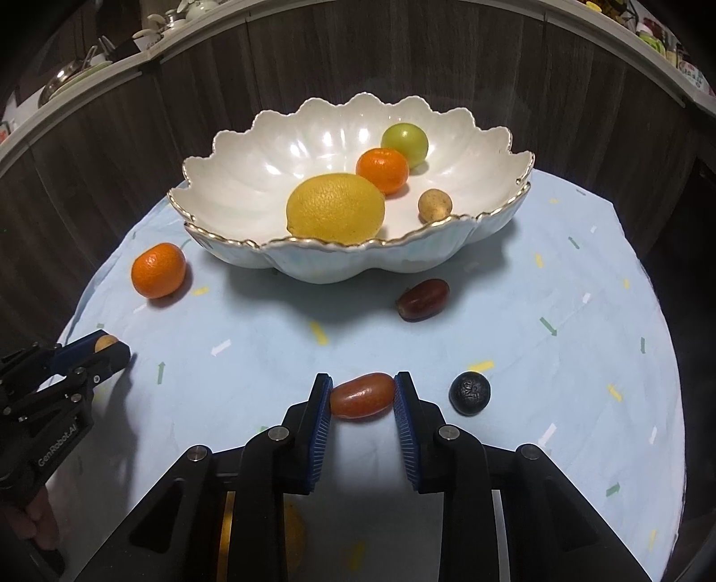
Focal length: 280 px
- Give me the range from the camera to the green fruit at pixel (x=405, y=144).
A) 10.7 cm B) 45.9 cm C) 22.1 cm D) 5.2 cm
- C
- Depth reading at the dark red fruit at pixel (x=422, y=298)?
A) 30.3 cm B) 15.3 cm C) 7.7 cm D) 3.9 cm
- B
- Please give distance of the small tan fruit at pixel (x=434, y=205) from the lemon at pixel (x=334, y=208).
A) 11.7 cm B) 8.3 cm
- B
- what is distance of the lemon at pixel (x=334, y=208) to the camera
A) 6.8 cm B) 14.3 cm
- B
- What's the distance to the small tan fruit at pixel (x=434, y=205) from the camera position?
A) 18.6 cm B) 30.9 cm
- A
- Estimate the true distance between the red oblong fruit at pixel (x=361, y=398) and the white scalloped bowl at pixel (x=232, y=188).
A) 11.8 cm B) 6.4 cm C) 21.7 cm D) 3.5 cm
- C
- Estimate the camera's range to the white scalloped bowl at pixel (x=232, y=188).
A) 40.1 cm B) 21.7 cm C) 73.9 cm D) 11.8 cm
- B
